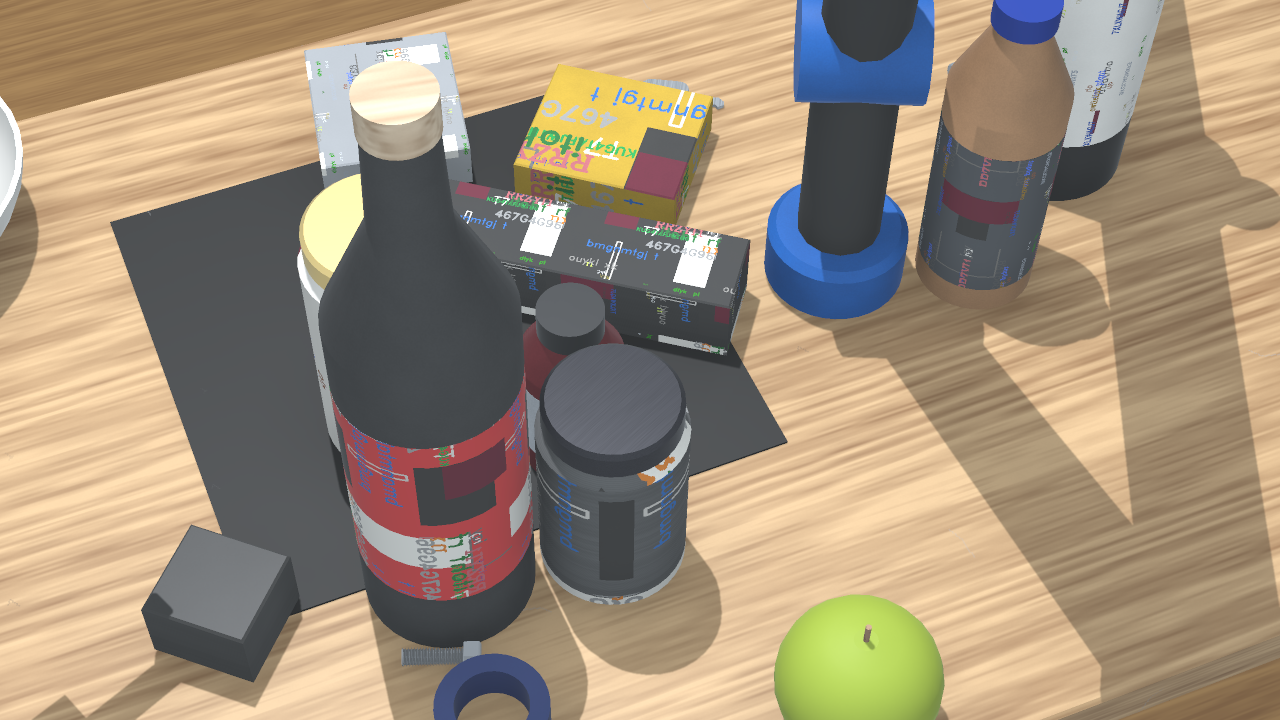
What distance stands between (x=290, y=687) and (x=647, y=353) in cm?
21.2

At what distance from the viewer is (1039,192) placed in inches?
38.09

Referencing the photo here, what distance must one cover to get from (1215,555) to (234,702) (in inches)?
17.30

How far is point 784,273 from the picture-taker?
1008mm

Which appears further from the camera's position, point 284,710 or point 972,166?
point 972,166

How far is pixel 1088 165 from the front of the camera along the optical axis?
1053 millimetres

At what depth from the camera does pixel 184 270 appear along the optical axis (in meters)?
1.034

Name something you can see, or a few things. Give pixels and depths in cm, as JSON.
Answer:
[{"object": "bottle", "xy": [995, 158], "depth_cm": 94.2}, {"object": "block", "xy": [221, 603], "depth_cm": 87.7}]

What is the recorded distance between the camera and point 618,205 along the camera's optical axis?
3.437ft

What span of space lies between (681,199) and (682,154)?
0.023 metres

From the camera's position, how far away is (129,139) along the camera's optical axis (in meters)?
1.090

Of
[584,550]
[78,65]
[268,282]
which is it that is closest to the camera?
[584,550]

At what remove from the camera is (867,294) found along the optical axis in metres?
1.005

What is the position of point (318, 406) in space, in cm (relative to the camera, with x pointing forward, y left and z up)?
(98.4, 15.2, -2.2)

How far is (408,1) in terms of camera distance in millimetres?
2425

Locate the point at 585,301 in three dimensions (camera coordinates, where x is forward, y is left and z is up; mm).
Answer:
(898, 23, 25)

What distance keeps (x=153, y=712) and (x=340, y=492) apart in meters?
0.132

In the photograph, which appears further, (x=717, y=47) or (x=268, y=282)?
(x=717, y=47)
